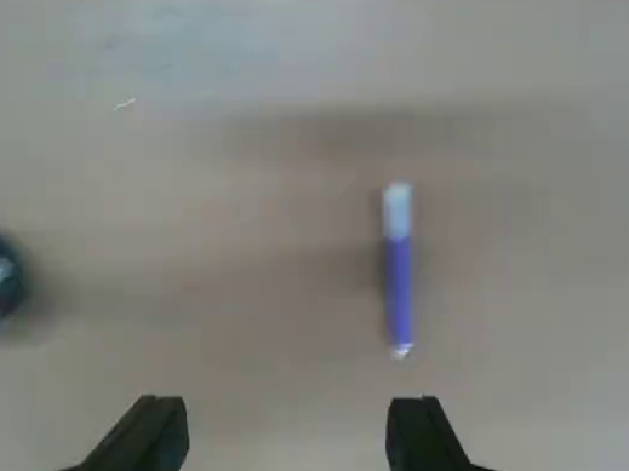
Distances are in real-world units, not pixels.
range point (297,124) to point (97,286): 19.3 cm
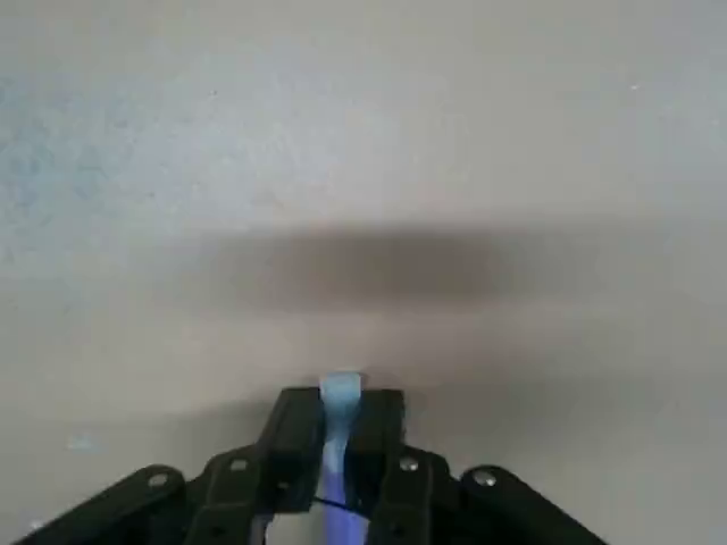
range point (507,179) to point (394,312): 6.4 cm
